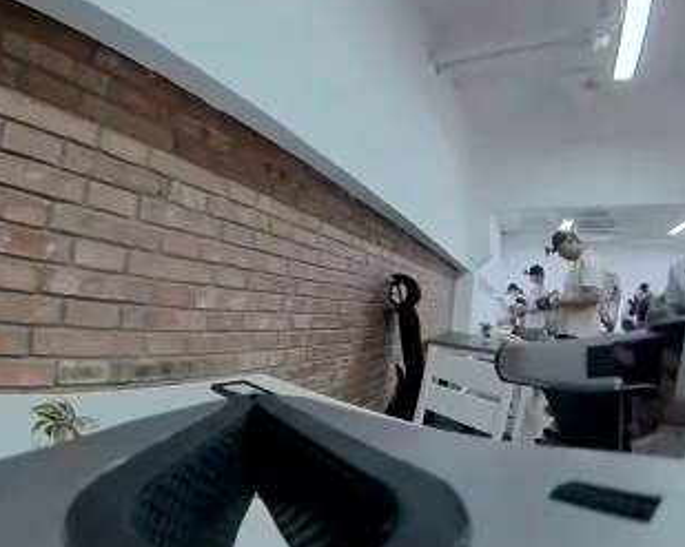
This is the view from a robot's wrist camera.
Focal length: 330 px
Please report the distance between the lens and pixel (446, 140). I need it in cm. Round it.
Pixel (446, 140) sits 251 cm from the camera.
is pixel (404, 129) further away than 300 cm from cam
No.
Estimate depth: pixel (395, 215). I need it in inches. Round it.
From the lens, pixel (395, 215) is about 64 in away.
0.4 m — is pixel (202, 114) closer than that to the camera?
No.
